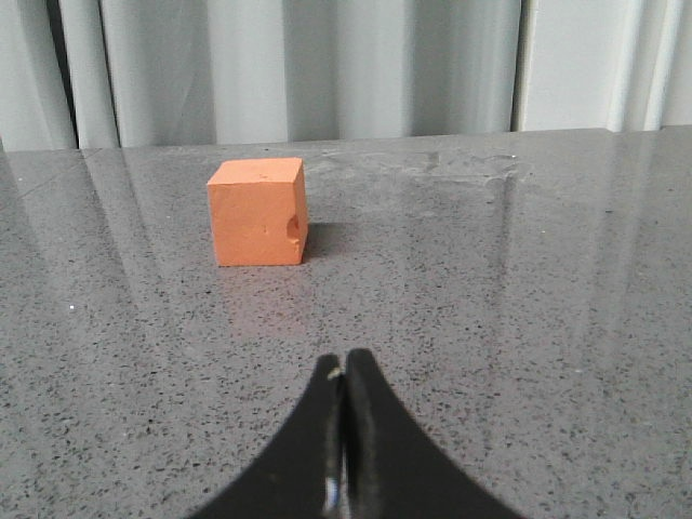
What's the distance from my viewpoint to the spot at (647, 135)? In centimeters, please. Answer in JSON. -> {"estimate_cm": 65.9}
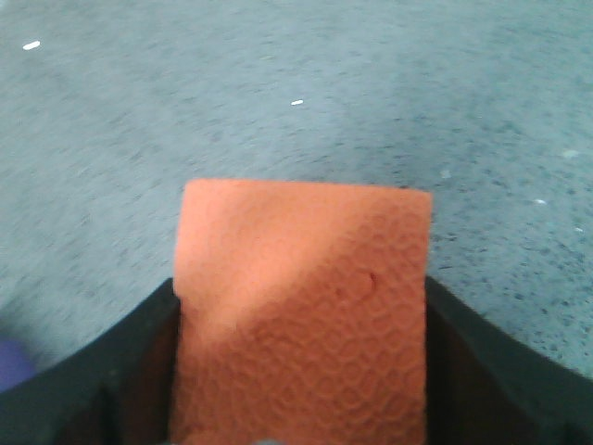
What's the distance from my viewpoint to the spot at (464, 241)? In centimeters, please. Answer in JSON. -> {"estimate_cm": 22.0}
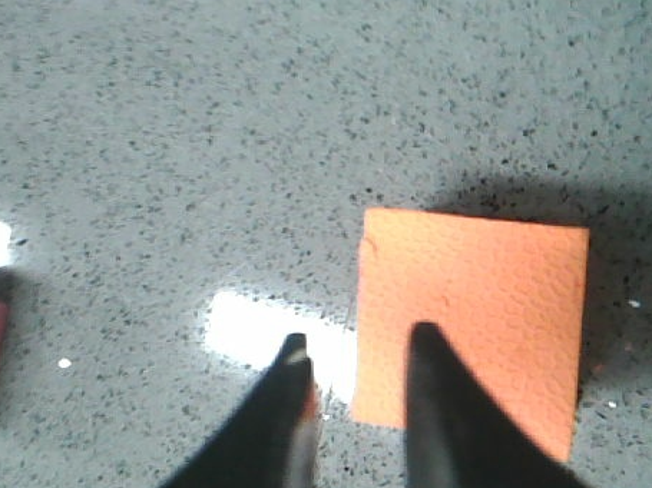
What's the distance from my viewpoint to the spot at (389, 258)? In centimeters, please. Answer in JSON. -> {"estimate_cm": 19.5}
